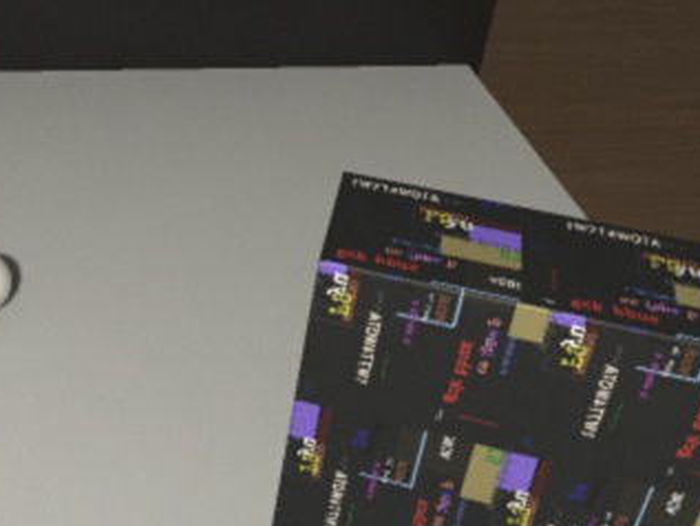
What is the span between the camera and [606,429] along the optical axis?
43.6cm

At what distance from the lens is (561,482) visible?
0.45m

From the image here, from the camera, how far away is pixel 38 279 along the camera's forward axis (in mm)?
710

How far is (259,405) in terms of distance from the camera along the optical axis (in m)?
0.66
